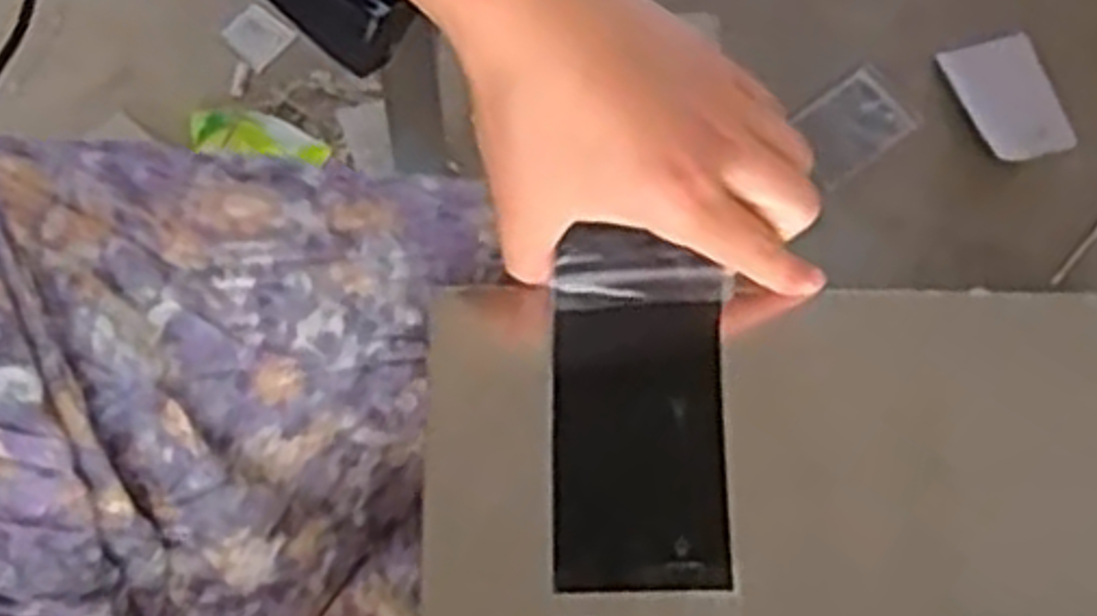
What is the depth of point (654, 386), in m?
0.45
